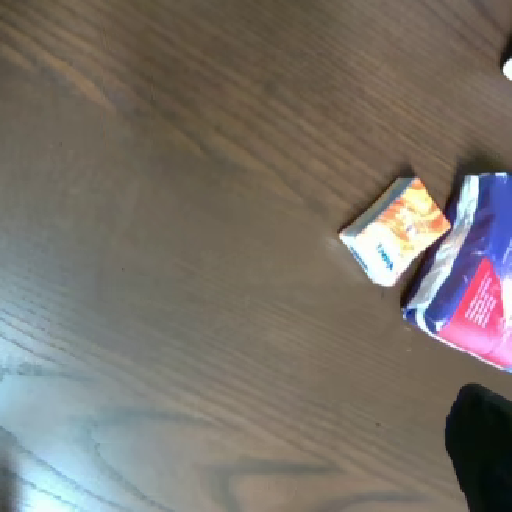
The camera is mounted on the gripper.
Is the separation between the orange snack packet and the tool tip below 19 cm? no
